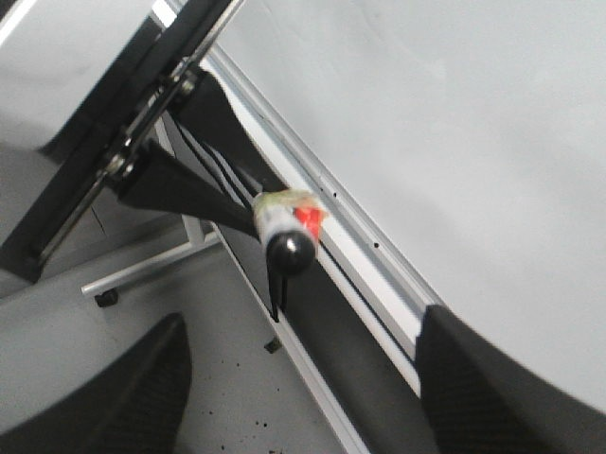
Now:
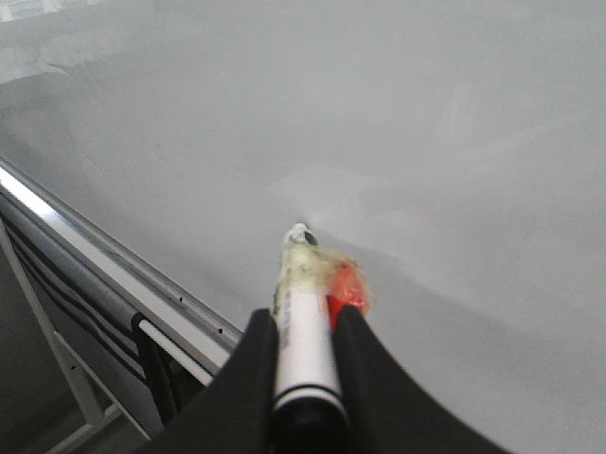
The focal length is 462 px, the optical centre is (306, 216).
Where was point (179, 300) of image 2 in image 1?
[332, 194]
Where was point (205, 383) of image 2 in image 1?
[330, 274]
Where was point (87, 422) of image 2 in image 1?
[189, 241]
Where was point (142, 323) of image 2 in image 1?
hidden
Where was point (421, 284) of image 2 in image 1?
out of view
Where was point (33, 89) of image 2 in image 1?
out of view
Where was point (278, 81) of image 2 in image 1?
out of view
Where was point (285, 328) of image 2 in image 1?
moved
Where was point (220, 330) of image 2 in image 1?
[373, 243]
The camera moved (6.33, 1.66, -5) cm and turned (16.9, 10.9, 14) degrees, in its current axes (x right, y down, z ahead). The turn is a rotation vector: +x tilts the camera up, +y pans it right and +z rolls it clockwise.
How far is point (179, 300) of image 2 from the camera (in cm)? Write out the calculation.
Match in image 1: (332, 194)
Lens distortion: small
Corrected for the turn = (332, 194) rotated by (-16.9, -10.9, -14) degrees = (254, 337)
Parallax in x = 254 − 179 = 75 px
Pixels from centre = 254 − 306 = -52 px
Depth = (focal length × move right − pixels from centre × move ahead) / parallax = (462 × 6.33 − (-52) × (-5)) / 75 = (2924.46 − 260) / 75 = 2664.46 / 75 = 35.5 cm
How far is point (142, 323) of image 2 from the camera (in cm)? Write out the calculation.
Match in image 1: hidden, so can't triangulate
Depth ≈ 47.9 cm
